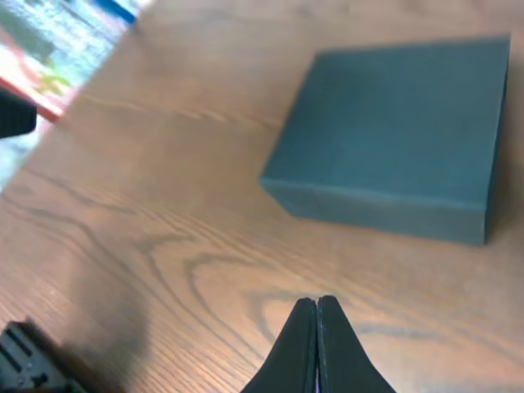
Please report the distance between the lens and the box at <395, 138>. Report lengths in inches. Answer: 12.1 inches
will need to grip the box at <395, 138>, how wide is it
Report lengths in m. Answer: 0.199 metres
